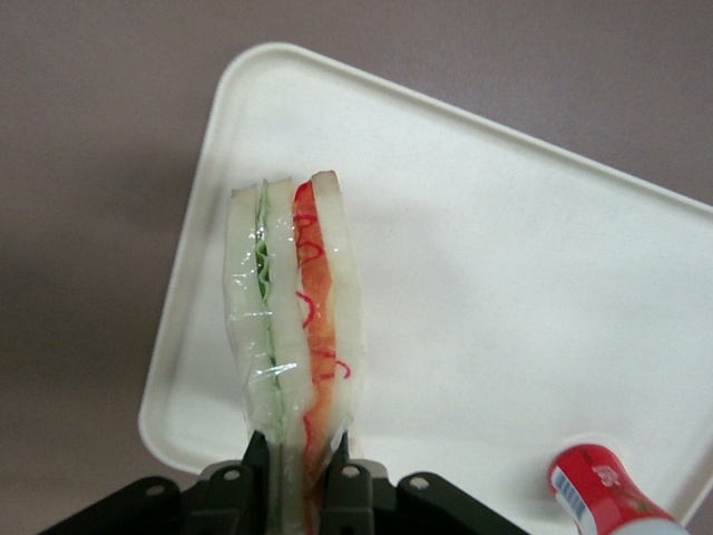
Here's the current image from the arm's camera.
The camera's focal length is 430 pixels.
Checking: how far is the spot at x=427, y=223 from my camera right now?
25.5 cm.

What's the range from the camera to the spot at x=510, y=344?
27.7 cm.

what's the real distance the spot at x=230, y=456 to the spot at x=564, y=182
27.8 cm.

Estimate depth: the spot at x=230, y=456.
29.5 cm.

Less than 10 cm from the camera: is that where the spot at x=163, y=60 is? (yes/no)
No.

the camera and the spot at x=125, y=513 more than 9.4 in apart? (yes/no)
No.

